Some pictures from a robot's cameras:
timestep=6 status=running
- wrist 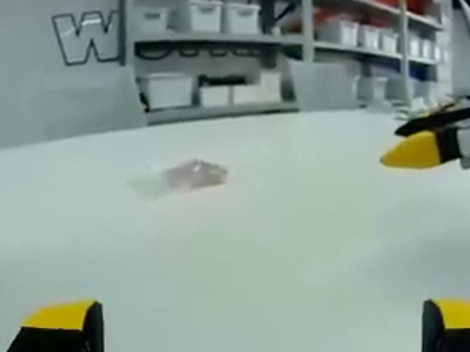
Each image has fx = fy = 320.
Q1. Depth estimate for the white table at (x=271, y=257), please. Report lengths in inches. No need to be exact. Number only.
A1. 10

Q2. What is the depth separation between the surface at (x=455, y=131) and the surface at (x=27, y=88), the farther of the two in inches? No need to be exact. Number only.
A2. 74

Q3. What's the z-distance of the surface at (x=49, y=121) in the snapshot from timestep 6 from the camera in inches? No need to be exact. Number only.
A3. 48

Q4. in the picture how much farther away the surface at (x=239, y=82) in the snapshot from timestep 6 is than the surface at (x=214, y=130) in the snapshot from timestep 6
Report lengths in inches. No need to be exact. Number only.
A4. 62

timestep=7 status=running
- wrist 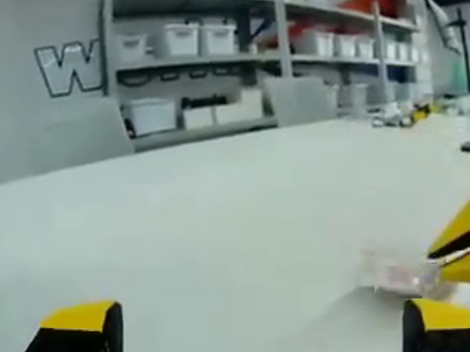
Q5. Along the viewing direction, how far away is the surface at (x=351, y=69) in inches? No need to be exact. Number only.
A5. 140

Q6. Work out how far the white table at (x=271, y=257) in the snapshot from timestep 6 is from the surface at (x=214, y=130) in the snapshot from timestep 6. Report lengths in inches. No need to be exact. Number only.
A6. 29

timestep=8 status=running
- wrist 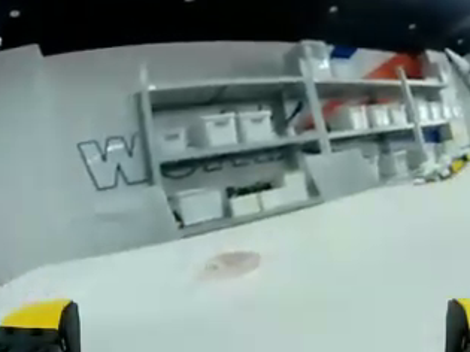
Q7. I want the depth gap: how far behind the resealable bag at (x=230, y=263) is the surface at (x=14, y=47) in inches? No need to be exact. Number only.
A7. 72

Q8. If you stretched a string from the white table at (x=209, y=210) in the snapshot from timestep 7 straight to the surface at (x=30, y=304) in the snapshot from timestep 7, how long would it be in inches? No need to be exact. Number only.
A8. 11

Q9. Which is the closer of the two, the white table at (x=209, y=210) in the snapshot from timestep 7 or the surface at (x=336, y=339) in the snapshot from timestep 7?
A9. surface at (x=336, y=339) in the snapshot from timestep 7

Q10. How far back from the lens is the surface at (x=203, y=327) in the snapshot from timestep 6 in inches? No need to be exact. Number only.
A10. 7

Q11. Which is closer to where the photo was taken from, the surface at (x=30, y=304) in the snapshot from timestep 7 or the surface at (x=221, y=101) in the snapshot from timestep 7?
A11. surface at (x=30, y=304) in the snapshot from timestep 7

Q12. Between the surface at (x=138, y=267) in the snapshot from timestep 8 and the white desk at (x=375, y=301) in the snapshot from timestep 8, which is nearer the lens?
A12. white desk at (x=375, y=301) in the snapshot from timestep 8

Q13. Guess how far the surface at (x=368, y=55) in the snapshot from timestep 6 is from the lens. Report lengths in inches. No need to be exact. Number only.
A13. 120

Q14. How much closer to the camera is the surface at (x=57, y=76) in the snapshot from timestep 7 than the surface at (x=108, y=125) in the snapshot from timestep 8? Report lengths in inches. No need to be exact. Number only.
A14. 17

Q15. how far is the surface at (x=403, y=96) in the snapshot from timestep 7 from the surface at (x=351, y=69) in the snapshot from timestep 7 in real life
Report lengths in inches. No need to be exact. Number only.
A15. 33

